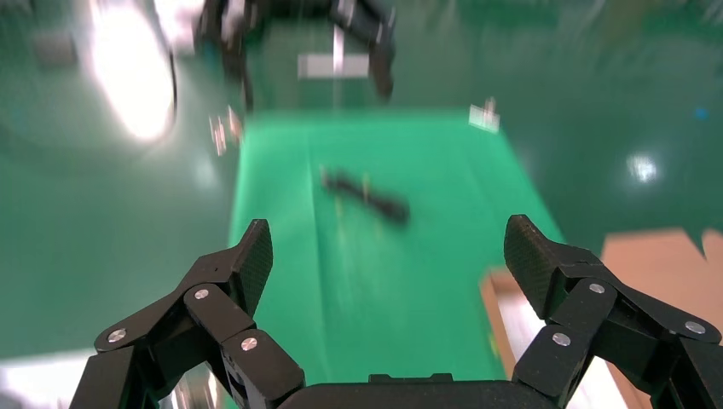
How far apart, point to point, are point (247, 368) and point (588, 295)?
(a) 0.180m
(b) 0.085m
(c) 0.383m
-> b
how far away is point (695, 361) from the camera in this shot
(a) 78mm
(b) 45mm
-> a
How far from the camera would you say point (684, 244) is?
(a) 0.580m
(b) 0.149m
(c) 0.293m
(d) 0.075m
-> a
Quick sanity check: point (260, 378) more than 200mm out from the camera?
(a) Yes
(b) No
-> b
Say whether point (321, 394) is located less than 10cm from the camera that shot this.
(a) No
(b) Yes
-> b
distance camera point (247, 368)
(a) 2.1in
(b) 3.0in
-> b
